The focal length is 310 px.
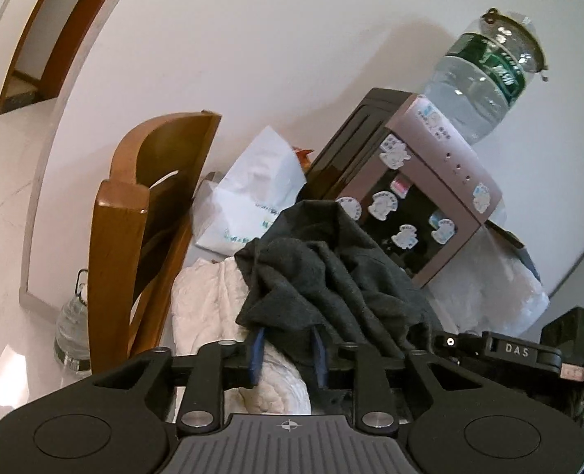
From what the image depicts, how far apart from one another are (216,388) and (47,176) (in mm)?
830

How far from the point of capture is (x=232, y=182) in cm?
40.6

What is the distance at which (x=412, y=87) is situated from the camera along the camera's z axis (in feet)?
1.999

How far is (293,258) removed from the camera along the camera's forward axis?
162mm

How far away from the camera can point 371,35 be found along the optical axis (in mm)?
549

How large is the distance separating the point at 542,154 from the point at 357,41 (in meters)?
0.692

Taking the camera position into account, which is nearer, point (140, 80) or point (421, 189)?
point (421, 189)

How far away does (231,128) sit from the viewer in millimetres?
620

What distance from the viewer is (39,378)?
1.989ft

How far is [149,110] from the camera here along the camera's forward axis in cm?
57.6

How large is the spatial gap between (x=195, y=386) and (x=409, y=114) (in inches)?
18.01

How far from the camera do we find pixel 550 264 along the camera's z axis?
0.951 metres

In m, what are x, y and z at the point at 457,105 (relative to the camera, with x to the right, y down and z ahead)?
(0.313, -0.256, 0.483)

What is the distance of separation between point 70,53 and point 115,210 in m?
3.050

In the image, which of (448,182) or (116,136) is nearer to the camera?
(448,182)

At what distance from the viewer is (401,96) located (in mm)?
458

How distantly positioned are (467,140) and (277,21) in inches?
17.94

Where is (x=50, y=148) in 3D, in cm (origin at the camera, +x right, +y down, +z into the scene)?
(-60.3, -23.4, 57.0)

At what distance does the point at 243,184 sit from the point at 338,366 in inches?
13.60

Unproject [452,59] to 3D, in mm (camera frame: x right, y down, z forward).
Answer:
(306, -347, 459)

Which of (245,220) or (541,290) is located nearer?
(245,220)

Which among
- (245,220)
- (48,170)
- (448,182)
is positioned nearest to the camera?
(245,220)

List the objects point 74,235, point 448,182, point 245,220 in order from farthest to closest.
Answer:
1. point 74,235
2. point 448,182
3. point 245,220
